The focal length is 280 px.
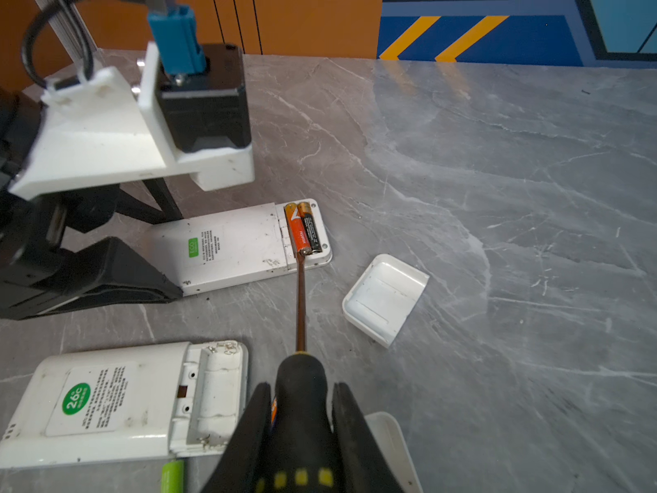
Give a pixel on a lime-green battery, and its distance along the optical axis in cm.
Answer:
(172, 475), 13.4 cm

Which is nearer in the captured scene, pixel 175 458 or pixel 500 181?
pixel 175 458

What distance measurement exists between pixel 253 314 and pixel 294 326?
0.098 ft

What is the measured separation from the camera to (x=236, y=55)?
3.98 inches

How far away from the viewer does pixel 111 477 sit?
0.139m

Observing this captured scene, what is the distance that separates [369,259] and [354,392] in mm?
90

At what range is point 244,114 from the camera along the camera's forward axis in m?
0.100

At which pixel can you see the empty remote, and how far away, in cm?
[117,401], 14.3 cm

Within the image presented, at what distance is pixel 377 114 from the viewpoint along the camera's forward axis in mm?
344

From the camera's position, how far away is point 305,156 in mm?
297

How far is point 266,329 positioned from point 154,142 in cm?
12.5

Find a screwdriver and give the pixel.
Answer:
(301, 299)

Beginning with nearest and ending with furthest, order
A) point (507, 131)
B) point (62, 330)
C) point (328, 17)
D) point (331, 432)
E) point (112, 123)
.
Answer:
point (331, 432), point (112, 123), point (62, 330), point (507, 131), point (328, 17)

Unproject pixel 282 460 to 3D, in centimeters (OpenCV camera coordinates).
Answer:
(-1.1, 4.6, 6.4)

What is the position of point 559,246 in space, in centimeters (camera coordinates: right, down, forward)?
(17.0, 0.0, 22.4)

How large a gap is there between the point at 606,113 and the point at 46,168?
18.95 inches

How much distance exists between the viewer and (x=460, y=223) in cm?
23.8

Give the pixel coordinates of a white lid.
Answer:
(384, 297)

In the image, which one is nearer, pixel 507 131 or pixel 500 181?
pixel 500 181

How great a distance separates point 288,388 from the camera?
3.23 inches

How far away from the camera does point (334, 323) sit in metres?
0.188
